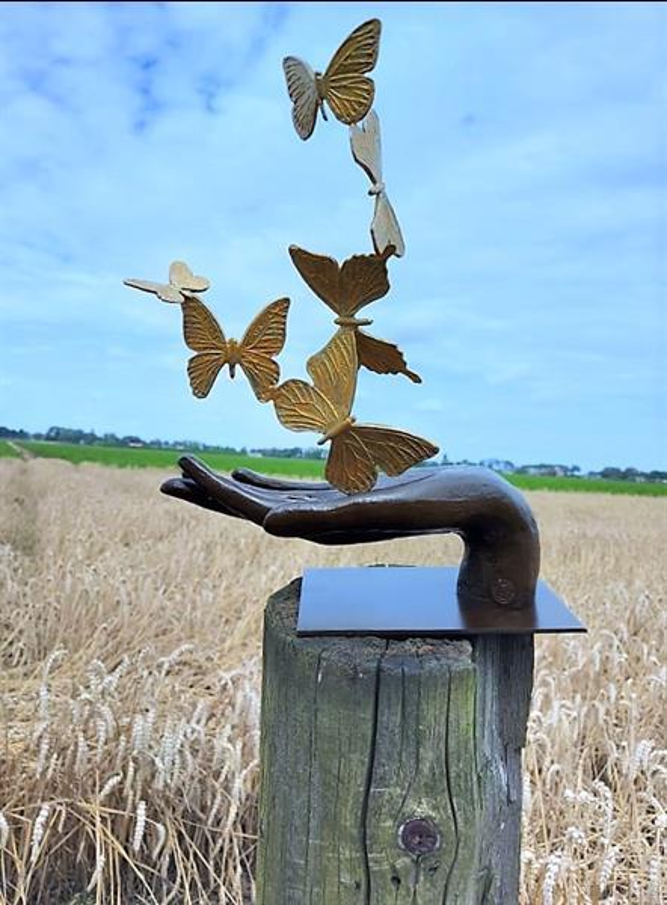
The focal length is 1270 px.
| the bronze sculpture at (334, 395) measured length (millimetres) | 330 |
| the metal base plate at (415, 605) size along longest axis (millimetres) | 158 |
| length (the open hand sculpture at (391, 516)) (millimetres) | 212 |
